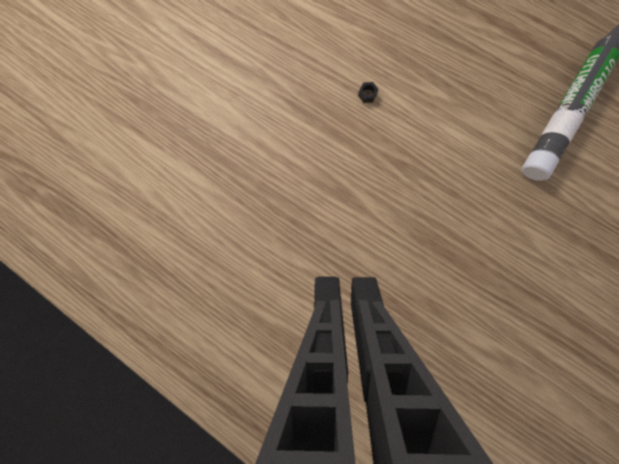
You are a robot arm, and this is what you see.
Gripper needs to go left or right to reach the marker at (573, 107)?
right
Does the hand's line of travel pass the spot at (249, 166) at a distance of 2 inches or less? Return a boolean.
false
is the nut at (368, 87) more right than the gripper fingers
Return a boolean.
true
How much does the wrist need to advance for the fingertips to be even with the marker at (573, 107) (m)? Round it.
0.13
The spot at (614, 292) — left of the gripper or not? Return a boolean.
false
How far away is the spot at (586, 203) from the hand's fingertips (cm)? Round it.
21
